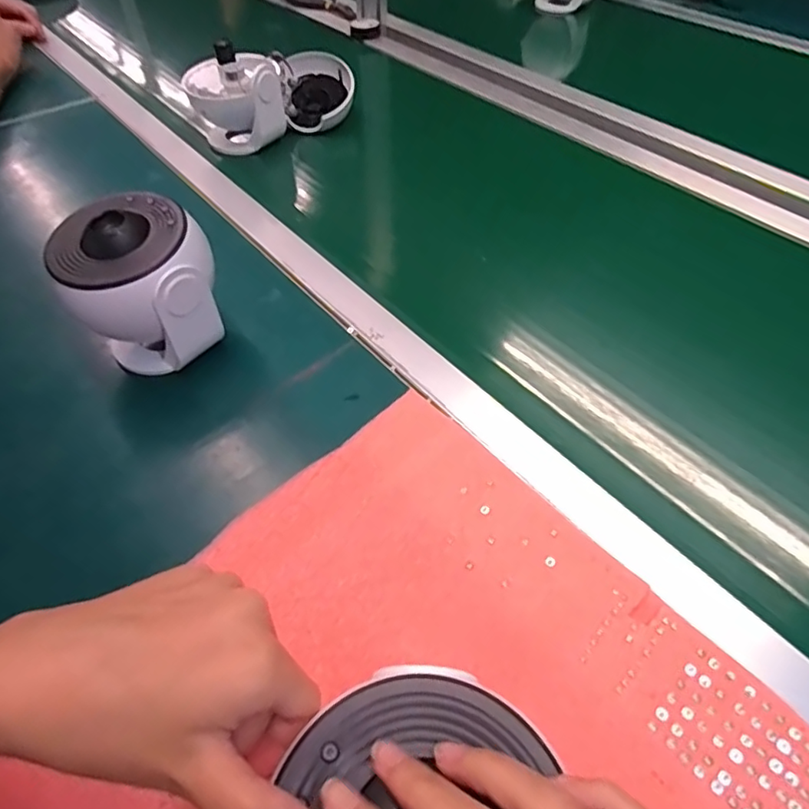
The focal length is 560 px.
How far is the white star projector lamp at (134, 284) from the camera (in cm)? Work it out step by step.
Opposite edges: (88, 204), (200, 355)
Actual size ≈ 15.3 cm
Apparent size = sqrt((200 - 88)^2 + (355 - 204)^2) = 188 px
Distance = focal length * actual size / apparent size = 560 * 15.3 / 188 = 45.6 cm
